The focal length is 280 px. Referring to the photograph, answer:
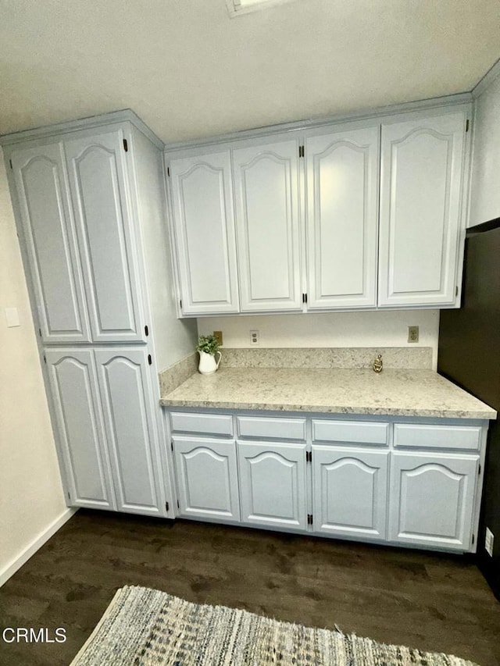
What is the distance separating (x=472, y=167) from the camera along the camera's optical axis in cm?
150

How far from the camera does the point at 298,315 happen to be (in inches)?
81.8

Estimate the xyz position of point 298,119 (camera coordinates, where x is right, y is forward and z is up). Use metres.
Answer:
(0.27, 1.60, 1.21)

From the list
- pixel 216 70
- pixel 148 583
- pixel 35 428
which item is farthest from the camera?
pixel 35 428

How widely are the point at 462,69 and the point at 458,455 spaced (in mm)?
1808

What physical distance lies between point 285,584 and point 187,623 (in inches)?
19.4

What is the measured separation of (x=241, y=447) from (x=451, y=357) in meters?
1.37

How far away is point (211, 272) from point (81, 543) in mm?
1901

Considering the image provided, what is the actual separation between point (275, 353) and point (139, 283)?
108 cm

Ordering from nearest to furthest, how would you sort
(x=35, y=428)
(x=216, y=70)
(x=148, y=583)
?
(x=216, y=70), (x=148, y=583), (x=35, y=428)

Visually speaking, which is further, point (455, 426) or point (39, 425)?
point (39, 425)

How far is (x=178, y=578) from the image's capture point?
4.95 feet

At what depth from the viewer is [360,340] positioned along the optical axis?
202cm

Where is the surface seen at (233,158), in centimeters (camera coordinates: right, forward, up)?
(-10, 172, 106)

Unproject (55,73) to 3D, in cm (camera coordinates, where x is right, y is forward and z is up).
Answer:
(-82, 119, 109)

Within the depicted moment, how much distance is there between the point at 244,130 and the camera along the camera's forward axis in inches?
66.4

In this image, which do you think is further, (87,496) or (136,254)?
(87,496)

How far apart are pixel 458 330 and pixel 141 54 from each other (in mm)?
2032

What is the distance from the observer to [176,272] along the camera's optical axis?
6.21ft

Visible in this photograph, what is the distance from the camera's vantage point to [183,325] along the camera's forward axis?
80.3 inches

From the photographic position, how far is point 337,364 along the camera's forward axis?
2.06 meters

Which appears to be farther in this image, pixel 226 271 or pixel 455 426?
pixel 226 271

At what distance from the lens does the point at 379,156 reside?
157 cm
